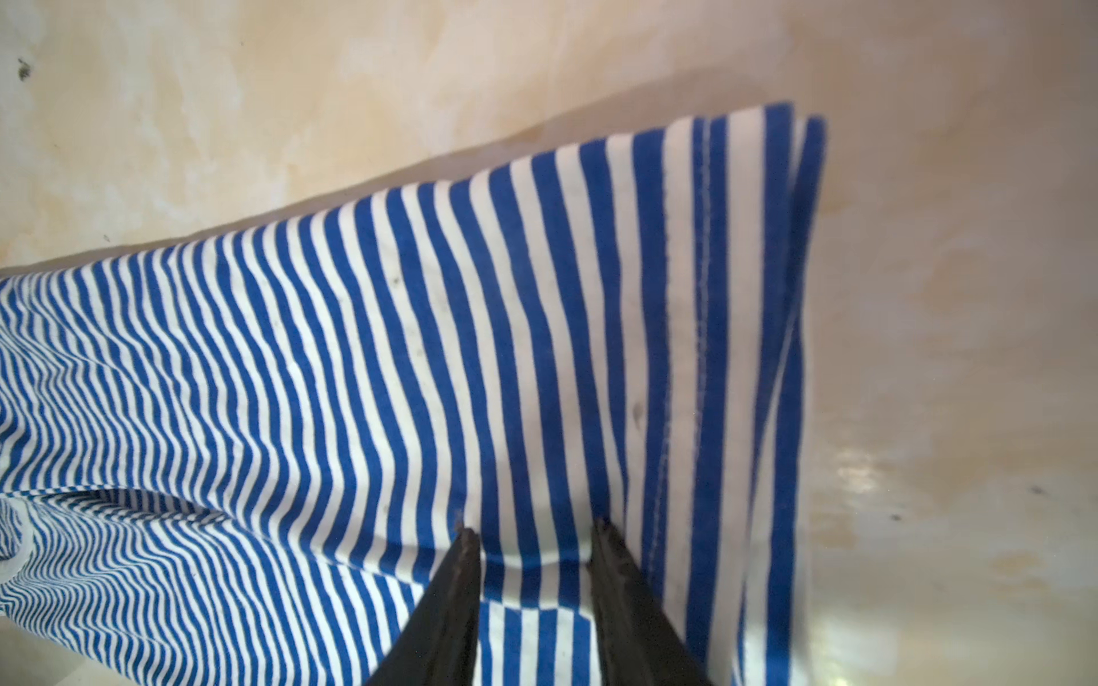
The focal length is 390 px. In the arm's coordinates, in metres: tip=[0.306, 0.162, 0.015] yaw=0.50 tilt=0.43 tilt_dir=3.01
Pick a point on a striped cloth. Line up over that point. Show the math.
Striped cloth: at (509, 351)
Spot straight below the gripper: (541, 550)
Offset right in the image ≈ -0.009 m
Offset up in the image ≈ 0.047 m
Image right, in the arm's axes = (cos(yaw), sin(yaw)) = (cos(0.50), sin(0.50)) = (0.878, 0.479)
Image up, in the arm's axes = (-sin(yaw), cos(yaw)) = (-0.479, 0.878)
Move = offset right · image right + offset up · image up = -0.009 · (0.878, 0.479) + 0.047 · (-0.479, 0.878) = (-0.030, 0.037) m
Goal = tip + move = (0.306, 0.162) + (-0.030, 0.037) = (0.276, 0.199) m
Length of the move = √((-0.030)² + 0.037²) = 0.048 m
Lined up to begin with (within 0.02 m)? 0.048 ≥ 0.02, so no
